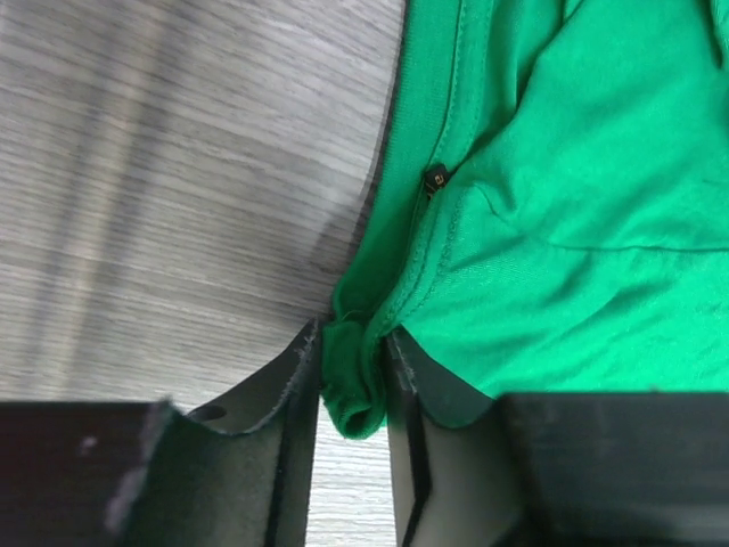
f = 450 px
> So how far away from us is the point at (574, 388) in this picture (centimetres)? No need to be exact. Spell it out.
twenty centimetres
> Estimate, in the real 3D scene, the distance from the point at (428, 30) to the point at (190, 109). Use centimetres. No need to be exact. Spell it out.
seven centimetres
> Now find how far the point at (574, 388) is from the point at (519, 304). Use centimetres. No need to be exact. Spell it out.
six centimetres
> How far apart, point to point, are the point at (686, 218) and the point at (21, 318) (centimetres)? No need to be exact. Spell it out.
twenty-four centimetres
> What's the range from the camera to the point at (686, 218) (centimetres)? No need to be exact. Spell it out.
nineteen centimetres
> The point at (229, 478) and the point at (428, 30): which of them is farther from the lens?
the point at (428, 30)
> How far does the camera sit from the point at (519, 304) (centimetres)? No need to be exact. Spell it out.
seventeen centimetres
